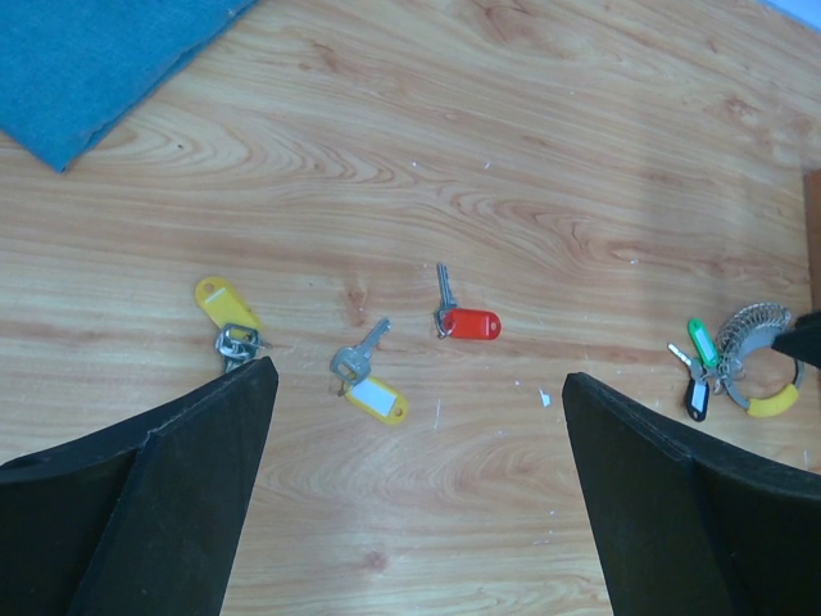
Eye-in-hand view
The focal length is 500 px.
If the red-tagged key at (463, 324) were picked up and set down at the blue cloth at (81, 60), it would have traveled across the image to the left.
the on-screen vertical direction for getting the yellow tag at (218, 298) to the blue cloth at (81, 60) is up
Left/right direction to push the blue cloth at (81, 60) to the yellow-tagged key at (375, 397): right.
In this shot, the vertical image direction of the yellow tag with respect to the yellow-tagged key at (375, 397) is up.
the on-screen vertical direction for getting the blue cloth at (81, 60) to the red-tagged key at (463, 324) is down
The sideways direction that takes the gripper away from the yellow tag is right.
